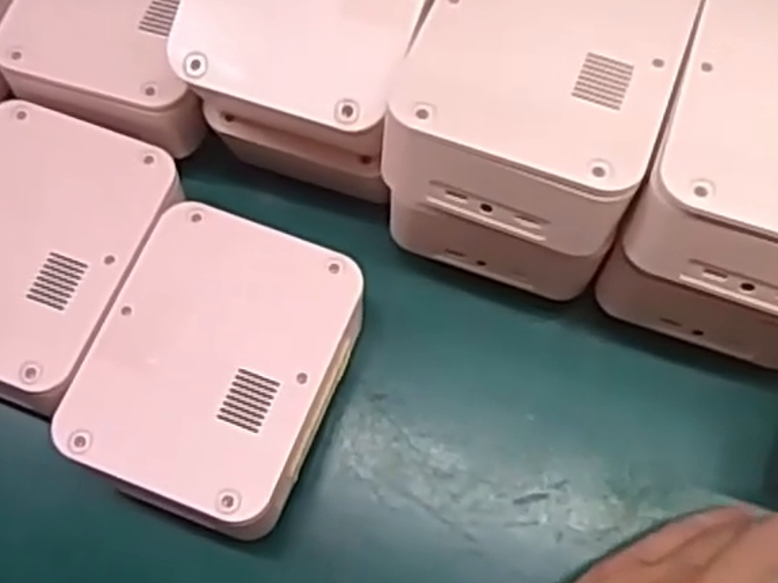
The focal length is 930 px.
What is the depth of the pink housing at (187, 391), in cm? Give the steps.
Endpoints: (273, 228), (151, 505)
Real size: about 13.7 cm
Size in pixels = sqrt((273 - 151)^2 + (505 - 228)^2) = 303 px
Distance from the camera = focal length * real size / size in pixels = 930 * 13.7 / 303 = 42.0 cm
